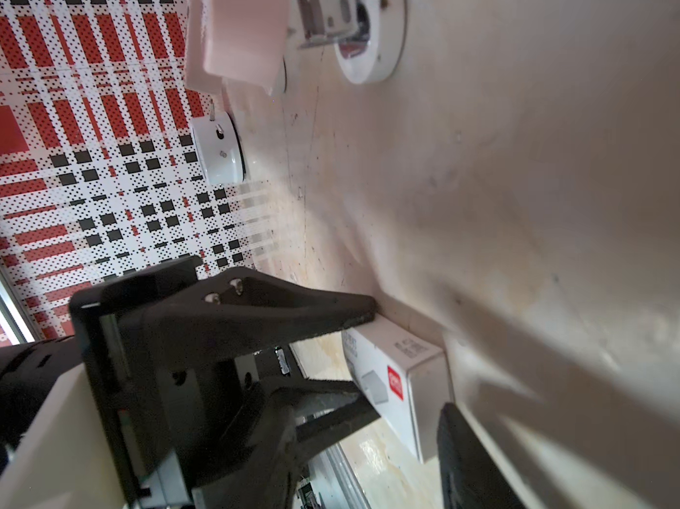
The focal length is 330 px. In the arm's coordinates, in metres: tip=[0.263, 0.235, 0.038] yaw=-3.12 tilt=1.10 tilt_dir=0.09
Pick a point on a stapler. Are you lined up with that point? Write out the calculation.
Stapler: at (384, 35)
Going straight down, the gripper lands at: (430, 392)
Gap right in the picture ≈ -0.028 m
Gap up in the picture ≈ 0.092 m
Picture right, in the arm's axes = (cos(yaw), sin(yaw)) = (cos(-3.12), sin(-3.12)) = (-1.000, -0.022)
Picture up, in the arm's axes = (-sin(yaw), cos(yaw)) = (0.022, -1.000)
Move = gap right × picture right + gap up × picture up = -0.028 × (-1.000, -0.022) + 0.092 × (0.022, -1.000) = (0.030, -0.091) m
Target = tip + move = (0.263, 0.235) + (0.030, -0.091) = (0.293, 0.144) m
Length of the move = √(0.030² + (-0.091)²) = 0.096 m
Lined up (within 0.02 m)? 0.096 ≥ 0.02, so no
